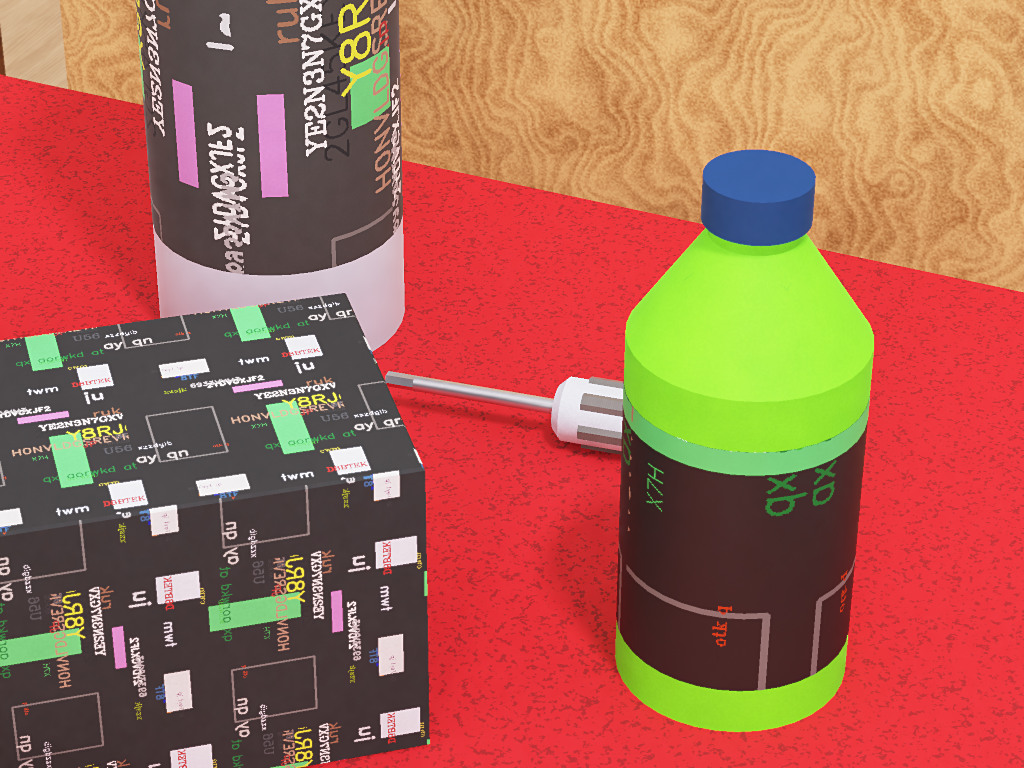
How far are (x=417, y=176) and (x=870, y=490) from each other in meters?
0.264

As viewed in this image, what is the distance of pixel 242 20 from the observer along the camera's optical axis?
0.858 metres

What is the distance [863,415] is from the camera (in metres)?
0.736

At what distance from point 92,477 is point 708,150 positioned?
0.574 metres

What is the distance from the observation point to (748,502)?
0.727m

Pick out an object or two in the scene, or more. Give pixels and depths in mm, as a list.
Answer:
- bottle [742,462]: 720 mm

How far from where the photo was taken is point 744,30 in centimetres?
119.1

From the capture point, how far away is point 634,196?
49.55 inches

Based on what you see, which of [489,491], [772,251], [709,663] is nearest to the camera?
[772,251]

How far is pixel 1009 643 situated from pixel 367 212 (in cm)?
26.4

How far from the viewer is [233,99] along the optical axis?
87.4cm

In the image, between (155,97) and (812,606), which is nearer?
(812,606)

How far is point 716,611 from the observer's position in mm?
748

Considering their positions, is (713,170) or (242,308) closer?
(713,170)

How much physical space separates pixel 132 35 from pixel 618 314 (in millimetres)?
456

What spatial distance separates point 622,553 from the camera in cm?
77.0

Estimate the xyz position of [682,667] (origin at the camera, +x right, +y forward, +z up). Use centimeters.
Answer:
(4.9, 76.3, -8.1)

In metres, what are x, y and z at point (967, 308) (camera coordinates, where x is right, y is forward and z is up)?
(0.165, 0.970, 0.027)
